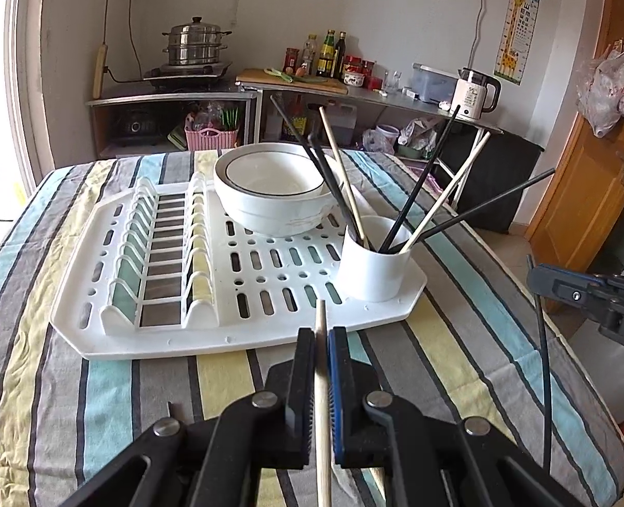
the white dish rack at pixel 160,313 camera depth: 26.6 cm.
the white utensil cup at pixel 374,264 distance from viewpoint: 28.1 cm.
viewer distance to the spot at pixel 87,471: 14.4 cm.
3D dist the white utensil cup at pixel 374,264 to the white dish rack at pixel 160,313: 20.2 cm.
